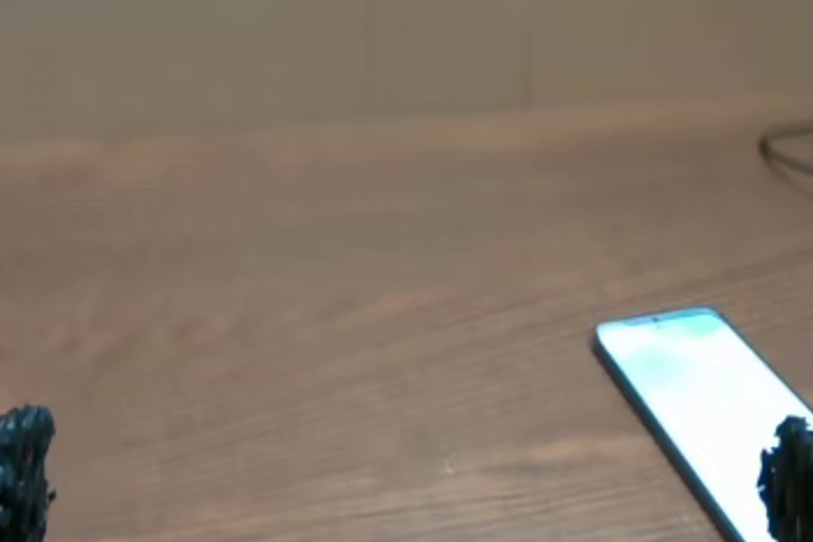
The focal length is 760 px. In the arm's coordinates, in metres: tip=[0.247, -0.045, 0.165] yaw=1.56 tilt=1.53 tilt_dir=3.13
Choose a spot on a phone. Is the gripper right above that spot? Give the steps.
Phone: pixel (709, 397)
Spot straight below the gripper: below the image
Gap right in the image ≈ 0.146 m
Gap up in the image ≈ 0.195 m
Image right, in the arm's axes = (cos(yaw), sin(yaw)) = (cos(1.56), sin(1.56)) = (0.011, 1.000)
Image up, in the arm's axes = (-sin(yaw), cos(yaw)) = (-1.000, 0.011)
Move = gap right * image right + gap up * image up = 0.146 * (0.011, 1.000) + 0.195 * (-1.000, 0.011) = (-0.193, 0.148) m
New position = tip + move = (0.247, -0.045) + (-0.193, 0.148) = (0.054, 0.103) m
Length of the move = sqrt((-0.193)^2 + 0.148^2) = 0.243 m
Lined up (within 0.02 m)? 0.243 >= 0.02, so no
